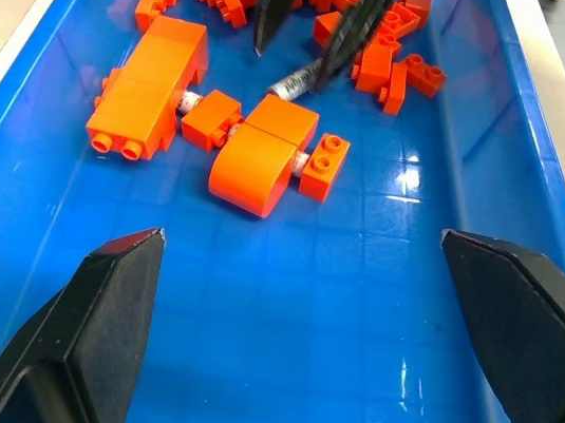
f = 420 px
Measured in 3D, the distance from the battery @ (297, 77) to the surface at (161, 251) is 17.5cm.
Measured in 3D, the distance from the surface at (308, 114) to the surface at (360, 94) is 6.2cm.
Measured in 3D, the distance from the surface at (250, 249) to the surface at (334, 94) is 11.6cm.
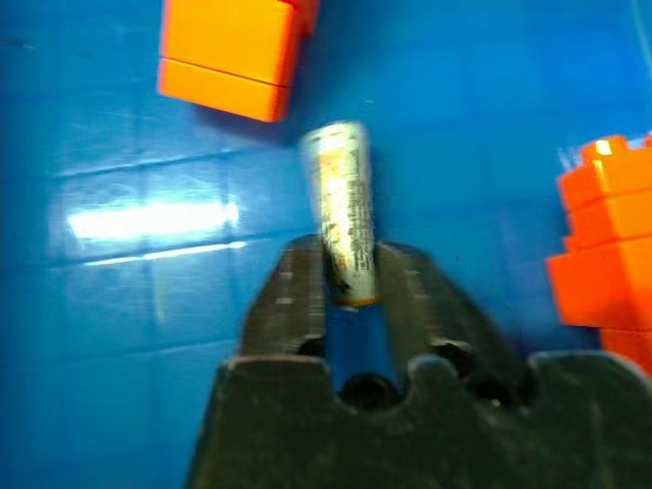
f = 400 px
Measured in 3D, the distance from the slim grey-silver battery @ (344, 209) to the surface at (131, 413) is 7.6cm.
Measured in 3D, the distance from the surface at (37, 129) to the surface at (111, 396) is 8.1cm.
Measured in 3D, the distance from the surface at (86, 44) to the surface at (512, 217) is 13.9cm.
